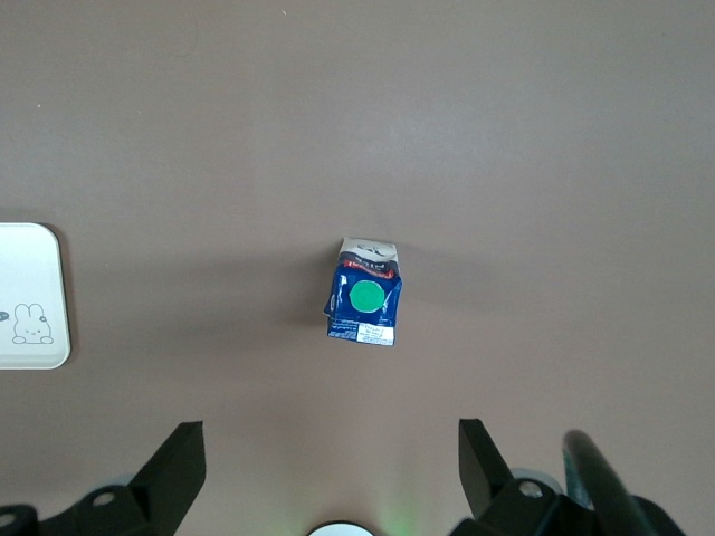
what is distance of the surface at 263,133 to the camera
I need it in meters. 0.599 metres.
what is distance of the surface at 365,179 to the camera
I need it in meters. 0.613 metres.
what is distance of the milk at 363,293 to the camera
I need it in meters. 0.433 metres.
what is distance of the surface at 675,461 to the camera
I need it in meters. 0.702 metres.
